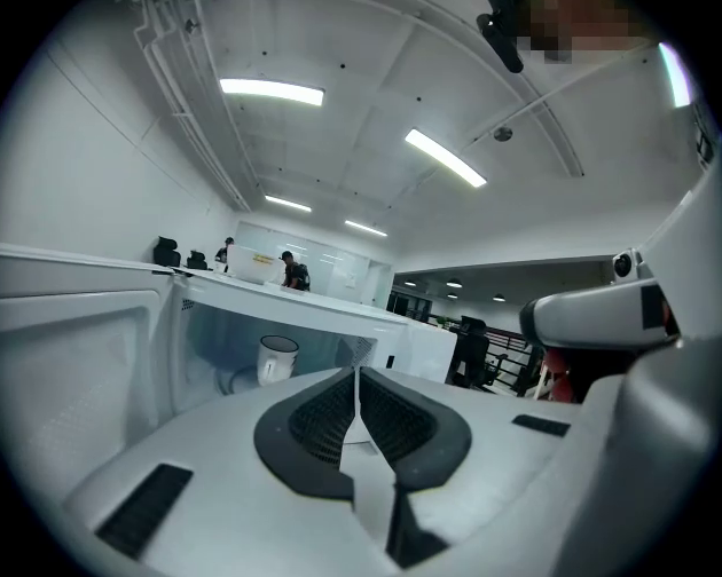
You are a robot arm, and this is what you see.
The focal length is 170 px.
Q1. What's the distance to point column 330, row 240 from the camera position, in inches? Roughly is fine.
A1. 207 in

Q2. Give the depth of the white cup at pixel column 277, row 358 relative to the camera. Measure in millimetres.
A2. 280 mm

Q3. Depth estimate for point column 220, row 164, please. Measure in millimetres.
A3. 2318 mm

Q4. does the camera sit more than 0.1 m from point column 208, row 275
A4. yep

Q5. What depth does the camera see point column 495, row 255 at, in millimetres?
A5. 2715 mm

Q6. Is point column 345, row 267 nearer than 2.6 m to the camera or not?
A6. nope

